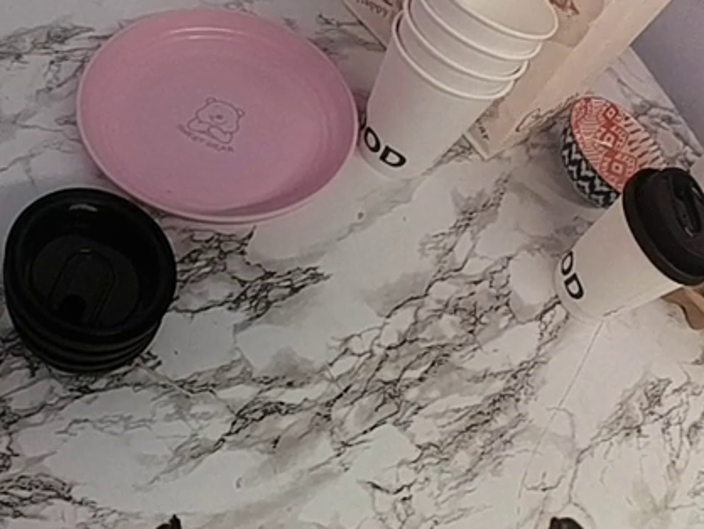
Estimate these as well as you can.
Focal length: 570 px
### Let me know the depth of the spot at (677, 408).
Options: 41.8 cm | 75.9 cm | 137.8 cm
41.8 cm

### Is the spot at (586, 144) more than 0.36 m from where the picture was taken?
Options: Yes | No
Yes

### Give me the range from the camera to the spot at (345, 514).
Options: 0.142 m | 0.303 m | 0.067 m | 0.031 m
0.303 m

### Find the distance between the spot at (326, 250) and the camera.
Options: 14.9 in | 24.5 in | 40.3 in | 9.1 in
14.9 in

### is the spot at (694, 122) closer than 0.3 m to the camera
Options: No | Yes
No

